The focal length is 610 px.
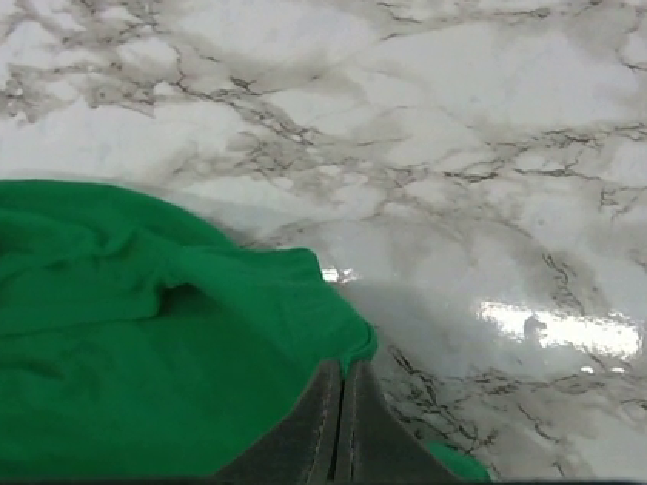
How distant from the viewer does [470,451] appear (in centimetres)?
33.0

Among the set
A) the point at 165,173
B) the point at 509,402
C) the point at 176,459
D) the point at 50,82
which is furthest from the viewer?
the point at 50,82

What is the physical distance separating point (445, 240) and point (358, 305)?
0.211 ft

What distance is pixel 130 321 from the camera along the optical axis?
384 mm

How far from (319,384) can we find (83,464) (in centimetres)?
30.4

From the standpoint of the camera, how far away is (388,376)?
1.140ft

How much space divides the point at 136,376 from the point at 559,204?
0.27 meters

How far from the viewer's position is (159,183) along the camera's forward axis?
40.2cm

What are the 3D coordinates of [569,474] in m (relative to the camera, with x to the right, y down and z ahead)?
(0.136, 0.129, 0.315)

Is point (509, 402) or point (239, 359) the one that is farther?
point (239, 359)

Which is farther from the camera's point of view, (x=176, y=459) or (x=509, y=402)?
(x=176, y=459)

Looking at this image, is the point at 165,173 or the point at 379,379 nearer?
the point at 379,379

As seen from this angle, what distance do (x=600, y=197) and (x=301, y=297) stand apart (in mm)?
179

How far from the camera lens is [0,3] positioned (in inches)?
17.79

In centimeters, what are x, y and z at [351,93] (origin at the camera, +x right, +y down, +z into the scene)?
(1.8, -9.1, 38.0)

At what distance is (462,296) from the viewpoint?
13.56 inches

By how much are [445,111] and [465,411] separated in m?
0.18

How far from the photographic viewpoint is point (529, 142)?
1.145ft

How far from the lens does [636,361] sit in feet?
1.04

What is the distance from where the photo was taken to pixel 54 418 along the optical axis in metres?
0.38

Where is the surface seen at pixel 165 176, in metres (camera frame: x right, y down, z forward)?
(-0.100, -0.042, 0.402)

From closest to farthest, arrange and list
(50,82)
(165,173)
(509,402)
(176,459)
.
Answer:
(509,402)
(176,459)
(165,173)
(50,82)

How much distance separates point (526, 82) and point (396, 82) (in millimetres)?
77
